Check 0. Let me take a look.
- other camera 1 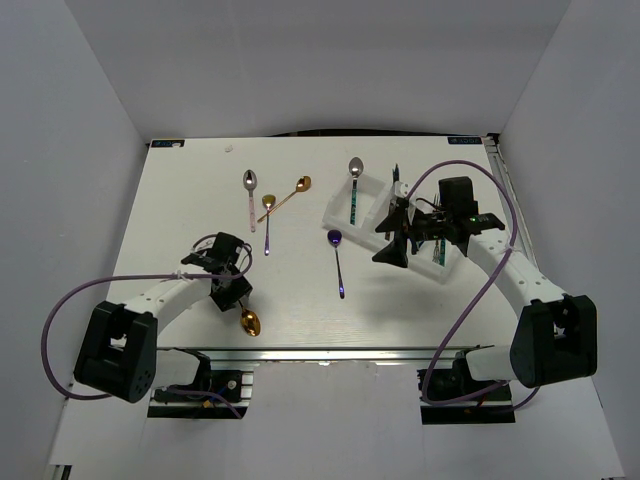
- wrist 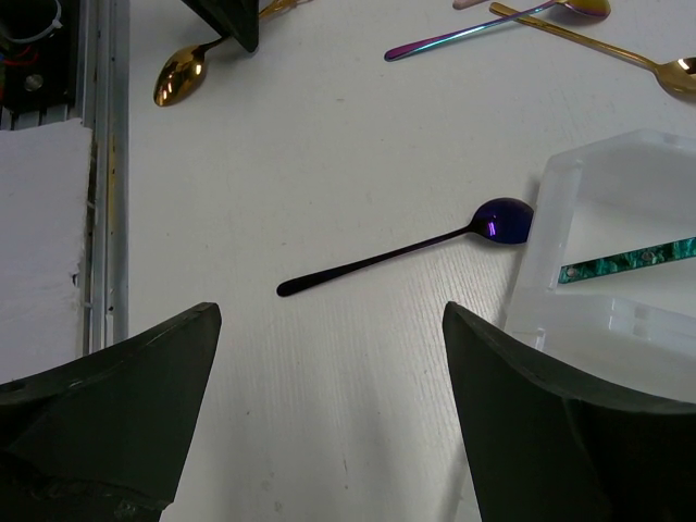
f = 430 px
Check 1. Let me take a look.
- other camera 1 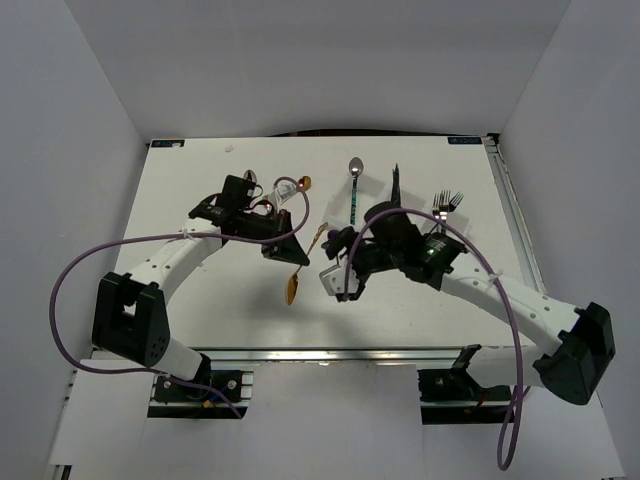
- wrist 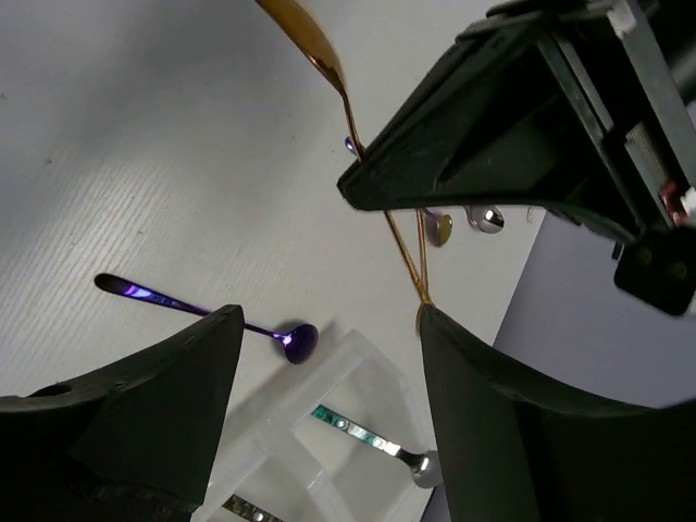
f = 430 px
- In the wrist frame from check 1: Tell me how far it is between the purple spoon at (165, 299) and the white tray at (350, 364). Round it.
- 18 centimeters.
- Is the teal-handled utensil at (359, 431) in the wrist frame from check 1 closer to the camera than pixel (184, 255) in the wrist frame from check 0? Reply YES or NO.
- NO.
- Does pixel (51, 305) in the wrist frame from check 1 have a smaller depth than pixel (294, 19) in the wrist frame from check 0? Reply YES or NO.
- YES.
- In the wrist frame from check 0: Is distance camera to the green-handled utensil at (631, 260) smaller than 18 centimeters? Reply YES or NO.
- NO.
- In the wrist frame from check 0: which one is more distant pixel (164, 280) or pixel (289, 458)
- Pixel (164, 280).
